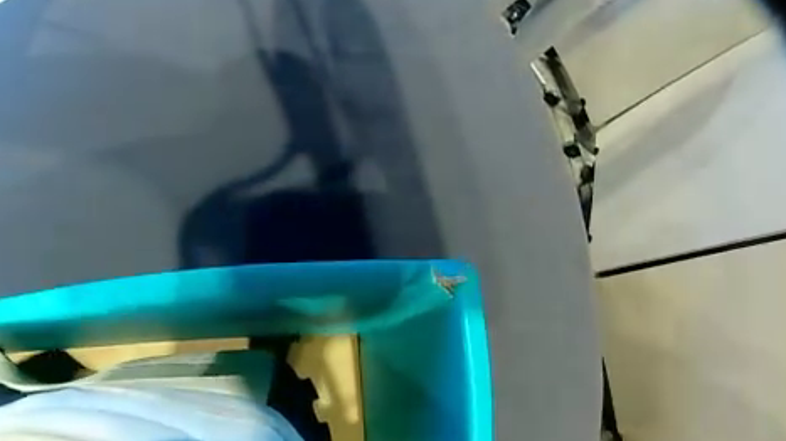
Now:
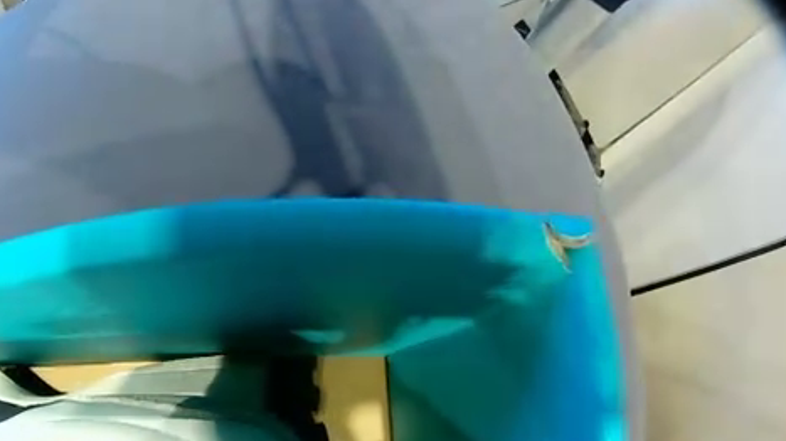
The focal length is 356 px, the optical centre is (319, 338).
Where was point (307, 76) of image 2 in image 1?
[307, 65]
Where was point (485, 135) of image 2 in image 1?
[467, 129]
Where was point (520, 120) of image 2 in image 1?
[504, 114]
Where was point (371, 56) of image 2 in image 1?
[366, 50]
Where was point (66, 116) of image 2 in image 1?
[79, 102]
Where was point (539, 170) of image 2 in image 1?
[516, 163]
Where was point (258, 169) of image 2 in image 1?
[259, 159]
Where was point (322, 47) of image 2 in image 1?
[320, 40]
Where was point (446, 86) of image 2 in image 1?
[435, 81]
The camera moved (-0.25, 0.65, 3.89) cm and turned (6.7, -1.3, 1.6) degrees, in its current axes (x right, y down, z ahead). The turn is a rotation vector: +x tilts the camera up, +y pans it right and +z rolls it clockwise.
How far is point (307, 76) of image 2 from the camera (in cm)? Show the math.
Match in image 1: (307, 65)
Lens distortion: too large to triangulate
Depth ≈ 21.1 cm
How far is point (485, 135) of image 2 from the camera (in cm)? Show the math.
Match in image 1: (467, 129)
Lens distortion: too large to triangulate
Depth ≈ 21.9 cm
